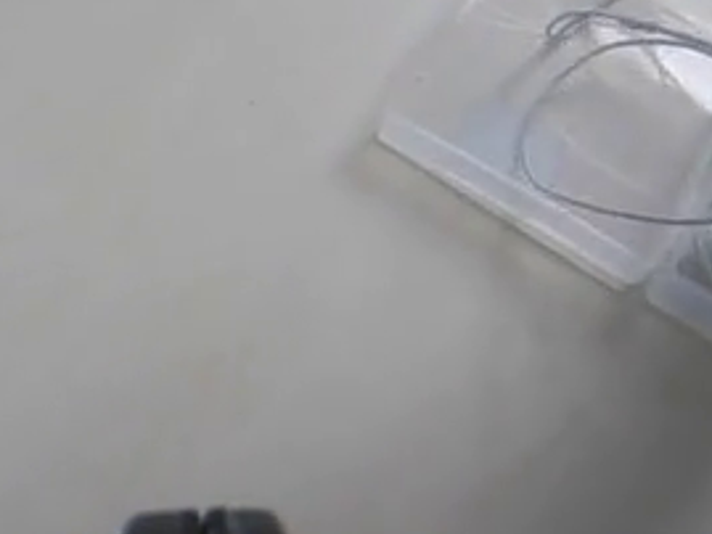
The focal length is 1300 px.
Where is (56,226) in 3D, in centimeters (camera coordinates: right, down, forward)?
(-8.6, -1.2, 36.8)

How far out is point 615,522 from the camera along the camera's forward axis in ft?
1.227

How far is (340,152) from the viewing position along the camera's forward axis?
40.3cm

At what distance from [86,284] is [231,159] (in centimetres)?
6.1

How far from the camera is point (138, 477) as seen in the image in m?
0.343

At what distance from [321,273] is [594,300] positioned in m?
0.083

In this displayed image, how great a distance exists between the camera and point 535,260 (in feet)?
1.326

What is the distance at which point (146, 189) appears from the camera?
381 millimetres

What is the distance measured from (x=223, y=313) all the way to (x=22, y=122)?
0.084 meters

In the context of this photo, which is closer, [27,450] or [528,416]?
[27,450]

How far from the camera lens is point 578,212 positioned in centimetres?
41.3

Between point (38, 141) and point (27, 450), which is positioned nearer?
point (27, 450)

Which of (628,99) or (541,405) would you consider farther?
(628,99)

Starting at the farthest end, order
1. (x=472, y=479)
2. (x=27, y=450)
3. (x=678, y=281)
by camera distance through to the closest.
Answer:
(x=678, y=281) → (x=472, y=479) → (x=27, y=450)

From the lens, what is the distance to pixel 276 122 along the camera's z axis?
1.320 ft

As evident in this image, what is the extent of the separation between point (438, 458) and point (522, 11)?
160mm

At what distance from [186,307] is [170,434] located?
0.038 meters

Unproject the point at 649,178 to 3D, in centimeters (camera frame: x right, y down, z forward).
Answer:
(9.1, -2.8, 42.5)

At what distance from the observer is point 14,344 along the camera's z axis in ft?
1.148

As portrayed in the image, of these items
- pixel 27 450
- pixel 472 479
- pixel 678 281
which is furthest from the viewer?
pixel 678 281

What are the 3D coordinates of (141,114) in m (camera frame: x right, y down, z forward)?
(-0.065, -0.046, 0.391)

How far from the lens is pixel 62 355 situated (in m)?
0.352

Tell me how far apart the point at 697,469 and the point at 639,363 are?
0.034 m
